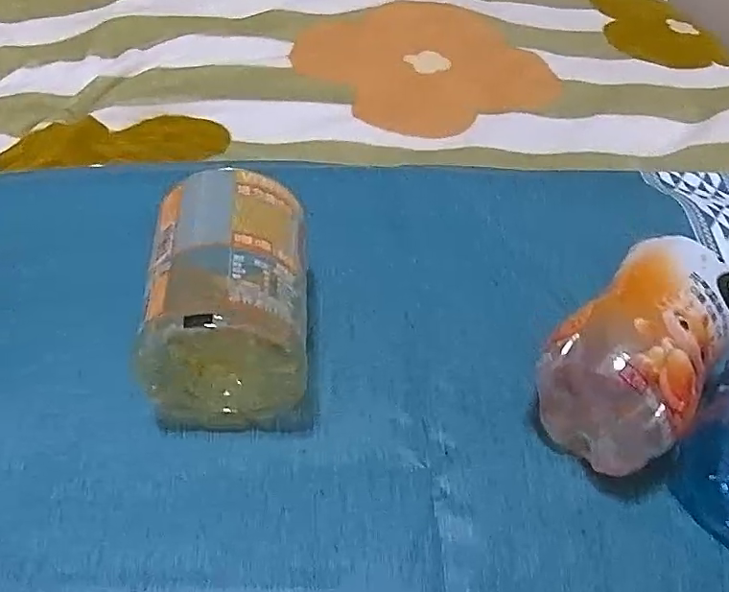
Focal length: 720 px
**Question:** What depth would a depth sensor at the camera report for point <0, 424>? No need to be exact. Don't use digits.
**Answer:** Twenty-five centimetres.

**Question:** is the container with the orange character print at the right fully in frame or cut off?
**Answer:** It's partly cut off by the right edge of the image.

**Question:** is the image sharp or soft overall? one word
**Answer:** Soft

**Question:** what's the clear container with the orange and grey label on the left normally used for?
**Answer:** holding a drink

